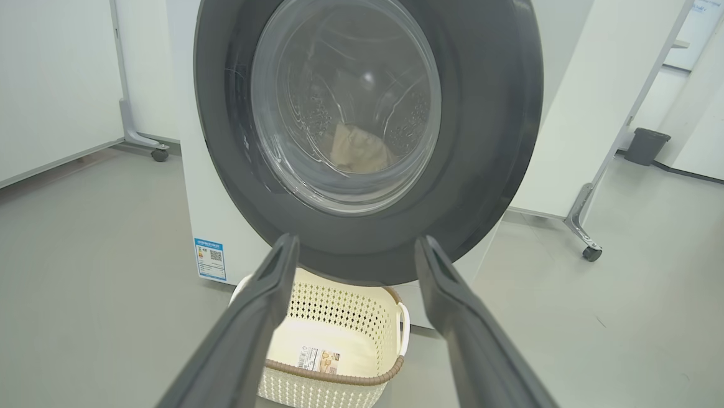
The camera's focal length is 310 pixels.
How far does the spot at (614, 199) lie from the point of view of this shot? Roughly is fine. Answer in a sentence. The scene depth at the spot at (614, 199) is 176 cm.
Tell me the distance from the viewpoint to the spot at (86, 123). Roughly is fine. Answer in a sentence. The scene depth at the spot at (86, 123) is 106 cm.
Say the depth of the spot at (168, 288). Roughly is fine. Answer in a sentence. Relative to the camera, the spot at (168, 288) sits at a depth of 68 cm.
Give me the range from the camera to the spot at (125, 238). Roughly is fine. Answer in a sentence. Judging by eye, the spot at (125, 238) is 80 cm from the camera.
